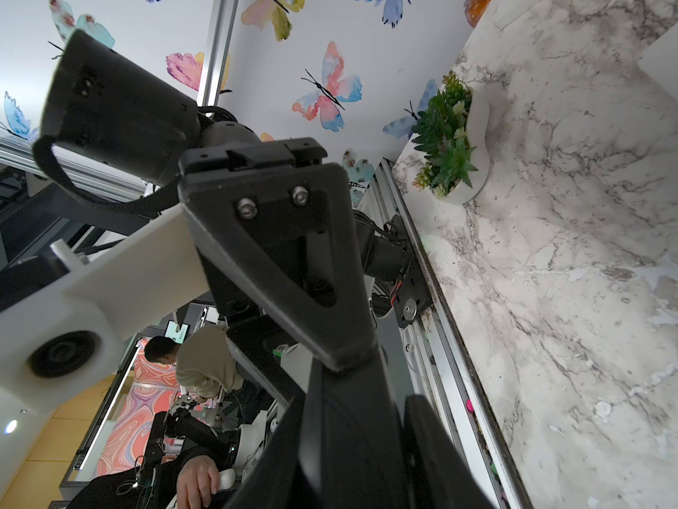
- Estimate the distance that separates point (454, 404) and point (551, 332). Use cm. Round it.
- 13 cm
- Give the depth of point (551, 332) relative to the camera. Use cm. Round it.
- 24 cm
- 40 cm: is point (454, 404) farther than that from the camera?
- no
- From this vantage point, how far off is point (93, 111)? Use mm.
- 132 mm
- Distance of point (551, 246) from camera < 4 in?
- no
